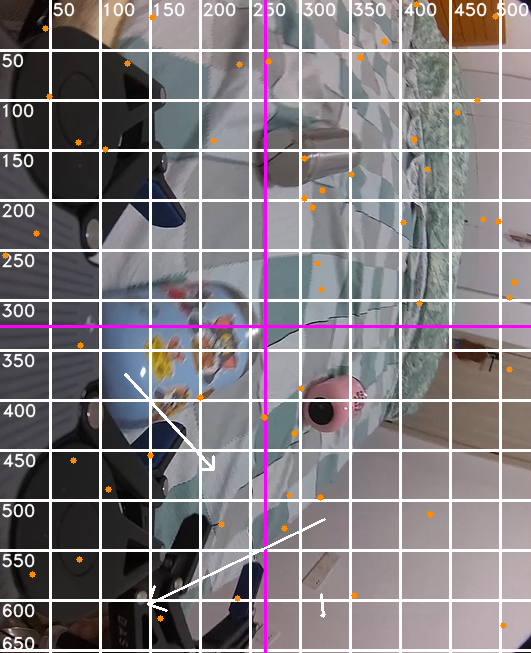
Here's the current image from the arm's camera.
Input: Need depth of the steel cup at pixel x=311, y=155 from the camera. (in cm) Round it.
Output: It's 26 cm away.
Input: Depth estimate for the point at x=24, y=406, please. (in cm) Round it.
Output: The camera is 4 cm from the point at x=24, y=406.
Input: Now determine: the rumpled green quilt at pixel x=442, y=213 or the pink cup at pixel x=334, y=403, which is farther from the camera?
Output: The rumpled green quilt is deeper.
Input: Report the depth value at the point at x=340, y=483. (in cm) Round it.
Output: It's about 175 cm away.
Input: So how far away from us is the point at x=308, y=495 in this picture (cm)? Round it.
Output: Roughly 55 cm from the viewpoint.
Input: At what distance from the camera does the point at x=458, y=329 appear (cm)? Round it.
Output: The point at x=458, y=329 sits about 180 cm away.
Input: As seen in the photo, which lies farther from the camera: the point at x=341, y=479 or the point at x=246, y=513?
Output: The more distant is the point at x=341, y=479.
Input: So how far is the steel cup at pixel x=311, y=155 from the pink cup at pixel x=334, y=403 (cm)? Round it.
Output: Somewhere around 34 cm.
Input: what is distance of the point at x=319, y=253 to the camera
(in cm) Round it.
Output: Depth: 40 cm.
